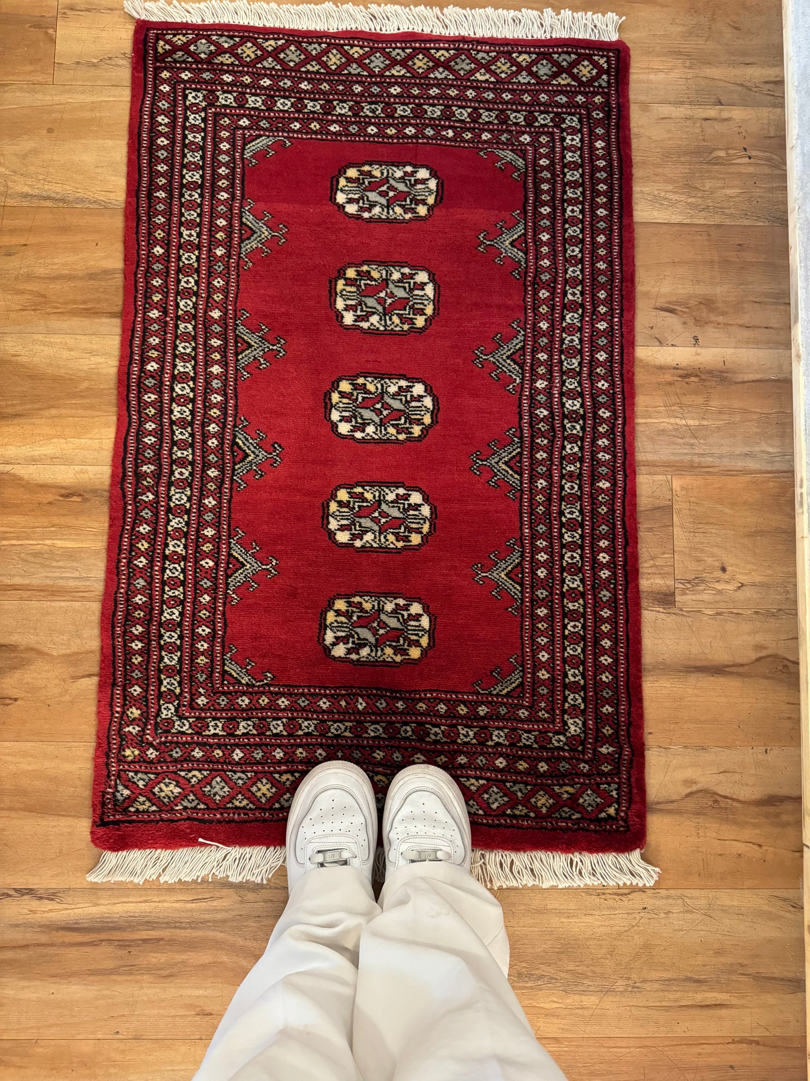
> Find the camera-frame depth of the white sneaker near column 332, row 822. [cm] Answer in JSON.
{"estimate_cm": 109.2}
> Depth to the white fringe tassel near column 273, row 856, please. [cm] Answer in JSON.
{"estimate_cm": 113.2}
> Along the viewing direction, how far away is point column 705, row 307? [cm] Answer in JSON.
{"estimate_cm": 122.2}
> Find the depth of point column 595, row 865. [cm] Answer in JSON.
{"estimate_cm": 114.1}
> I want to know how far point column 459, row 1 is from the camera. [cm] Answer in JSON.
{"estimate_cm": 124.4}
